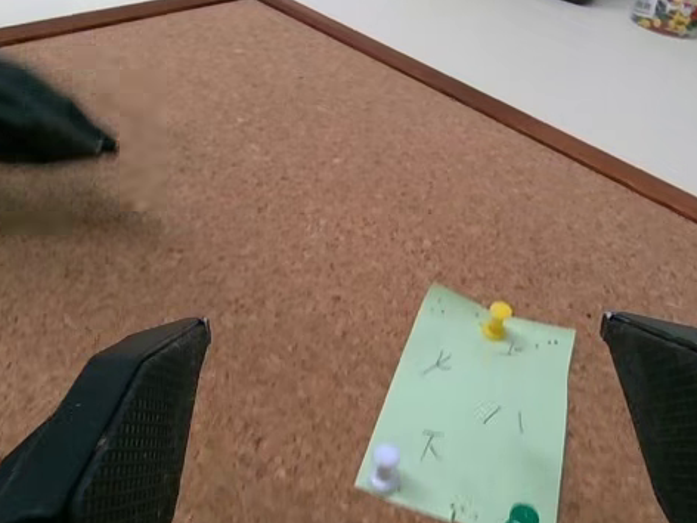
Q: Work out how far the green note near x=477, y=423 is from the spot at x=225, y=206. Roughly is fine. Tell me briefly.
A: Straight line: 5 in.
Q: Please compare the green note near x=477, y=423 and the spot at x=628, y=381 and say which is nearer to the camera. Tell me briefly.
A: The spot at x=628, y=381, it seems.
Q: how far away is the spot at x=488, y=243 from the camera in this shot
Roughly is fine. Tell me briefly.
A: Roughly 9 in from the viewpoint.
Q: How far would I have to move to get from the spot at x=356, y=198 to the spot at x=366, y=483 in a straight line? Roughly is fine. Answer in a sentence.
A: That's roughly 5 in.
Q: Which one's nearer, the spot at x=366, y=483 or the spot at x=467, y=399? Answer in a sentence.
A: The spot at x=366, y=483 is closer.
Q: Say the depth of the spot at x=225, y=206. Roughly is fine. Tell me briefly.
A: 9 in, roughly.
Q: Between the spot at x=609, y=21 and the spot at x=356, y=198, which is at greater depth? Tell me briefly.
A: Looks like the spot at x=609, y=21.
